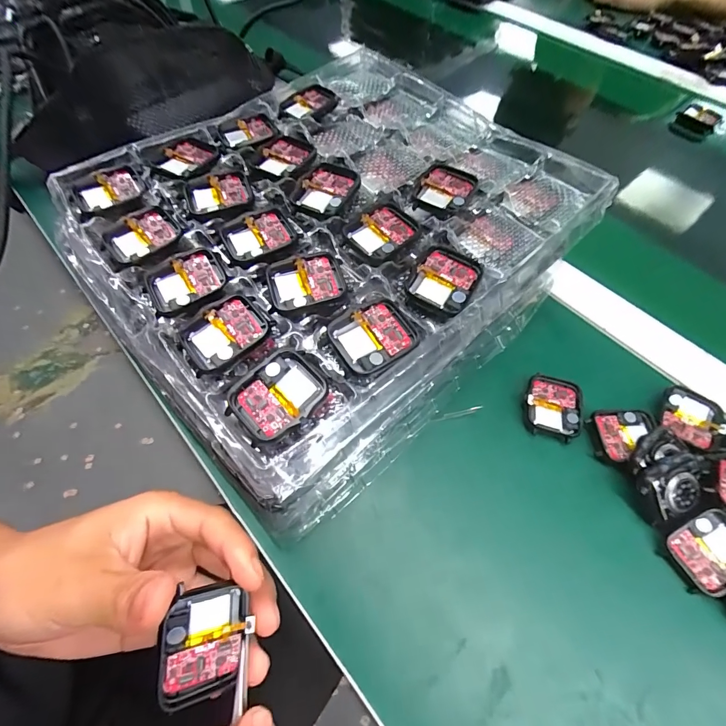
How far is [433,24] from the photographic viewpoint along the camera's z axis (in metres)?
0.684

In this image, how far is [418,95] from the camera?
32.4 centimetres

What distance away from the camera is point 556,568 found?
8.98 inches

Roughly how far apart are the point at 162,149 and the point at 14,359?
1165 millimetres

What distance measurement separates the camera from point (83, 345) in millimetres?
1087

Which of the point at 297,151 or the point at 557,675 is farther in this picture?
the point at 297,151

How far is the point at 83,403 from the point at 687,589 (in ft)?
4.015

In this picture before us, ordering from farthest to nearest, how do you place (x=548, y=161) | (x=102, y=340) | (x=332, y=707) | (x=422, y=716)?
(x=102, y=340) > (x=332, y=707) > (x=548, y=161) > (x=422, y=716)

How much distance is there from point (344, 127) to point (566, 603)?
37.2cm

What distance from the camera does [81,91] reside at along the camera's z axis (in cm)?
33.2

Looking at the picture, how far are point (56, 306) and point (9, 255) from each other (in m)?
0.165

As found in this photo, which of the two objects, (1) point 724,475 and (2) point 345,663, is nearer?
(2) point 345,663

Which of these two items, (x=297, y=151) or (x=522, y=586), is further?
(x=297, y=151)

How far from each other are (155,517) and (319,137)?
28.7 centimetres

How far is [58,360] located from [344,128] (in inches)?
45.58

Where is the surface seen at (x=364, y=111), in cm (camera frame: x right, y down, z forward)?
(0.1, -21.1, 30.8)

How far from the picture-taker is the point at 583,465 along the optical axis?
0.250 metres

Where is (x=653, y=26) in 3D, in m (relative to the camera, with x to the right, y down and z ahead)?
(0.450, -0.521, 0.570)

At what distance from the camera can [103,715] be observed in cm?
26.7

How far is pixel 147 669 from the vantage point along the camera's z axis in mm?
286

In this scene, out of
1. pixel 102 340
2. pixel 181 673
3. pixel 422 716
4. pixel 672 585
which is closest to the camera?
pixel 181 673

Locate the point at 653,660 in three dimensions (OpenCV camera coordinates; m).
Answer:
(0.158, 0.162, 0.200)

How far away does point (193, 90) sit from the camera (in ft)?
1.175
